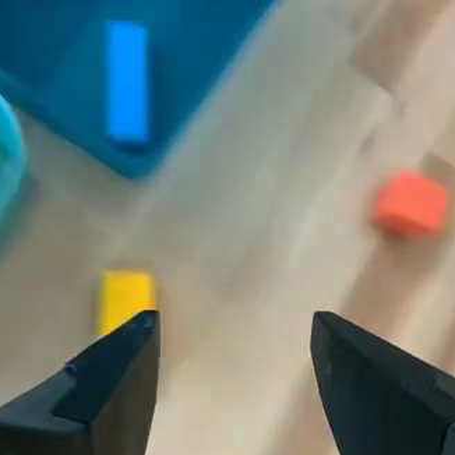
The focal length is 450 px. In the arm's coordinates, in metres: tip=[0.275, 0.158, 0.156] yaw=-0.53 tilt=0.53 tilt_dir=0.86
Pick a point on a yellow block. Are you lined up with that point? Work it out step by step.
Yellow block: at (126, 299)
Spot straight below the gripper: (192, 333)
Error right in the image ≈ -0.039 m
Error up in the image ≈ 0.019 m
Image right, in the arm's axes = (cos(yaw), sin(yaw)) = (cos(-0.53), sin(-0.53)) = (0.863, -0.506)
Image up, in the arm's axes = (-sin(yaw), cos(yaw)) = (0.506, 0.863)
Move = error right × image right + error up × image up = -0.039 × (0.863, -0.506) + 0.019 × (0.506, 0.863) = (-0.024, 0.036) m
New position = tip + move = (0.275, 0.158) + (-0.024, 0.036) = (0.251, 0.194) m
Length of the move = √((-0.024)² + 0.036²) = 0.043 m
Lined up (within 0.02 m)? 0.043 ≥ 0.02, so no
